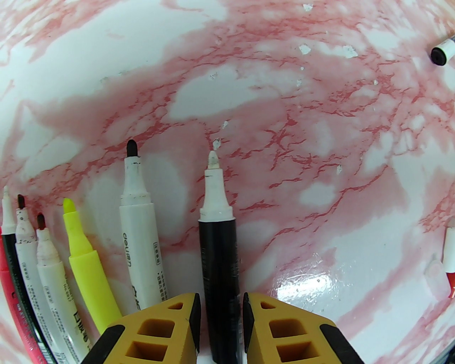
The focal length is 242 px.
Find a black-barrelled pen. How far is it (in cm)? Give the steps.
Position in the image: (219, 256)
Edge pixels: (201, 259), (237, 256)
Apparent size = √((237 - 201)² + (259 - 256)²) = 36 px
Actual size ≈ 1.4 cm
Depth = focal length · actual size / apparent size = 242 · 1.4 / 36 = 9.4 cm
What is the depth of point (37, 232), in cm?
8.9
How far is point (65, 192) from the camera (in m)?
0.10
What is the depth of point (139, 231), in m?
0.09
